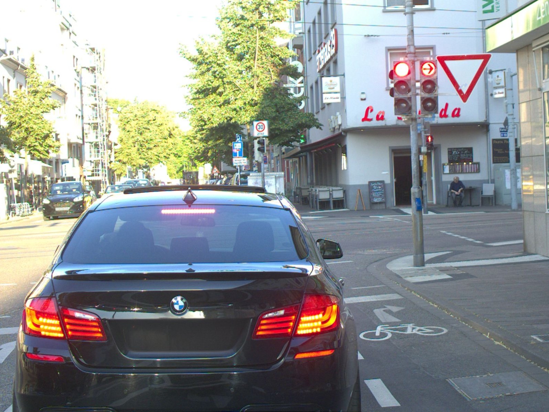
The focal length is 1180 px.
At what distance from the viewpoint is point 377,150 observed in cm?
4681

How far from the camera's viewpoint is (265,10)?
165 ft

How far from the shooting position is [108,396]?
5.57m

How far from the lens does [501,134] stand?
4715 centimetres

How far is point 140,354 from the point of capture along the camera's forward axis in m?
5.57

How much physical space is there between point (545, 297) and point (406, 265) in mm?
5817

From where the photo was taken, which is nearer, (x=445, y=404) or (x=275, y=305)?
(x=275, y=305)

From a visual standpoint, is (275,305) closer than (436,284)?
Yes

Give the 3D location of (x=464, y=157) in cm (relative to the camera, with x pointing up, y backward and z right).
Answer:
(192, -4691, 754)

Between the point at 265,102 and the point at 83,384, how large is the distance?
148 feet

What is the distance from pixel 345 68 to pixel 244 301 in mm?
46248

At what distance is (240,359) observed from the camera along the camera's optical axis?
558 cm

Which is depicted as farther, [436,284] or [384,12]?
[384,12]

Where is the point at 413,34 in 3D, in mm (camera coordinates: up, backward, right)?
(6774, -46771, 5533)

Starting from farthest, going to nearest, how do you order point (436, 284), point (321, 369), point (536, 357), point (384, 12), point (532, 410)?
point (384, 12) > point (436, 284) > point (536, 357) > point (532, 410) > point (321, 369)

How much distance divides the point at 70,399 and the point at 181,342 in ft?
1.93

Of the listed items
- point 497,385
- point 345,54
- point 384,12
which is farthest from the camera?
point 345,54

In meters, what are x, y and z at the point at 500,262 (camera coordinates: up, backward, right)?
(-0.85, -18.02, 3.45)

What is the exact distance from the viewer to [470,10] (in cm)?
4680

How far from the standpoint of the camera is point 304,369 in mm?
5568

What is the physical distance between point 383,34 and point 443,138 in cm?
474

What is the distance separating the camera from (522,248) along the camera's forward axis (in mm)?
20924

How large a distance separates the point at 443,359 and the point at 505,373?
2.84ft
